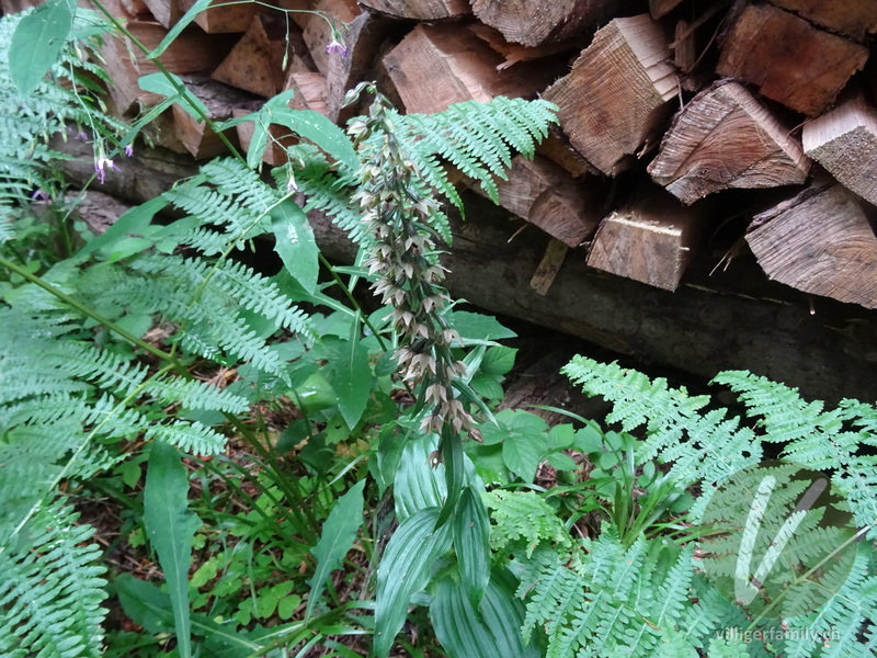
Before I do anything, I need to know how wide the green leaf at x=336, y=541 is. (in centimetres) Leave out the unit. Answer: 2.5
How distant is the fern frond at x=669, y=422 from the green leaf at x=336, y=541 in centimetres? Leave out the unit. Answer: 27.6
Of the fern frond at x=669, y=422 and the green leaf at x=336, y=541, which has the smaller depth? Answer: fern frond
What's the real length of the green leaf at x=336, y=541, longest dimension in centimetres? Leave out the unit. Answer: 12.3
